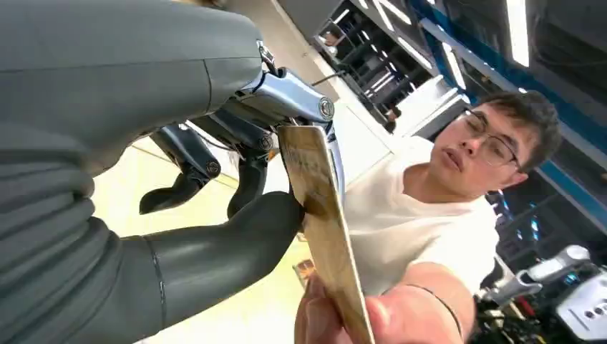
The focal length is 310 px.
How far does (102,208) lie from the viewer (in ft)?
1.047

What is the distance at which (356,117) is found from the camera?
0.509 metres
